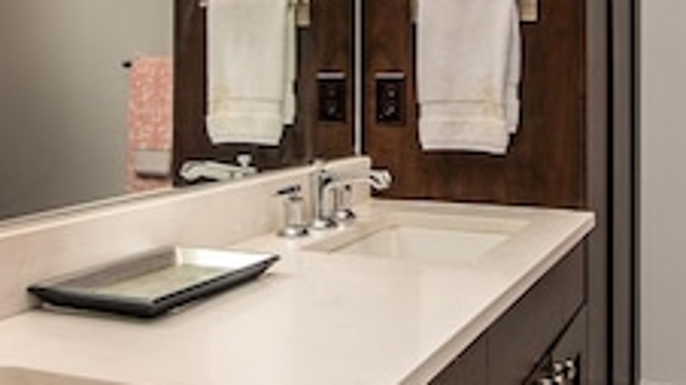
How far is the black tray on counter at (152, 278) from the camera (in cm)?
107.1
